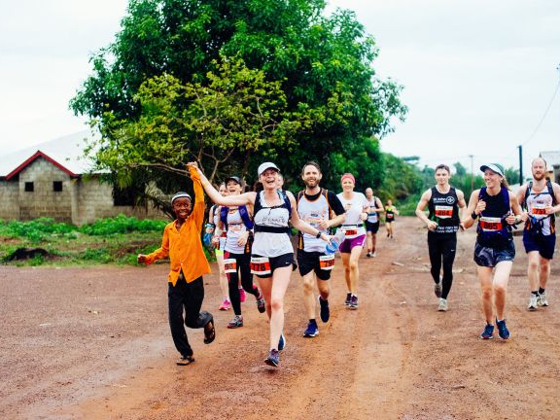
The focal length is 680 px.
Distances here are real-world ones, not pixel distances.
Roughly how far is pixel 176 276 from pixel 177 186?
14.1 meters

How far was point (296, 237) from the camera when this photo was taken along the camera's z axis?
26.0 meters

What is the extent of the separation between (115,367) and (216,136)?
11484 mm

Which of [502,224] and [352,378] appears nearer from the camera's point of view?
[352,378]

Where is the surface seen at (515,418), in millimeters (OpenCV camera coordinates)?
(1828, 1617, 5267)

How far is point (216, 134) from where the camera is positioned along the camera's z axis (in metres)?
17.8

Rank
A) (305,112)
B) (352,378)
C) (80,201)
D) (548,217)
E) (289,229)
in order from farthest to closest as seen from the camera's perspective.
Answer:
1. (80,201)
2. (305,112)
3. (548,217)
4. (289,229)
5. (352,378)

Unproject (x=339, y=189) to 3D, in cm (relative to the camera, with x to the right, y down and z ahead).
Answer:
(251, -88, 2854)

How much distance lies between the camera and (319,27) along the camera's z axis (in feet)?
66.9

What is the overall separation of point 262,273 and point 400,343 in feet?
6.46

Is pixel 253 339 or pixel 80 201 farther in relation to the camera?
pixel 80 201

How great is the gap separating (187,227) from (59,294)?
684 cm

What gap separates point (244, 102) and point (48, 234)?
44.8 ft

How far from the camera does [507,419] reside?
5.25 m

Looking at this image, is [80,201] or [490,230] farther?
[80,201]

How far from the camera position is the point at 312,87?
20.2 m

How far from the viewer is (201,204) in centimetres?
710

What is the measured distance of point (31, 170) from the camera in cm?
3440

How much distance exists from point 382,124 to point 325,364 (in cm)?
1971

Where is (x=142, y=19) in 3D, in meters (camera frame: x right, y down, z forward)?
(-4.15, -5.74, 20.47)

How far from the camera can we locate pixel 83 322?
390 inches

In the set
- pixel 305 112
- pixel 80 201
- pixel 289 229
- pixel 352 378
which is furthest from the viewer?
pixel 80 201

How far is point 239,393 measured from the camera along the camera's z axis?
19.9ft
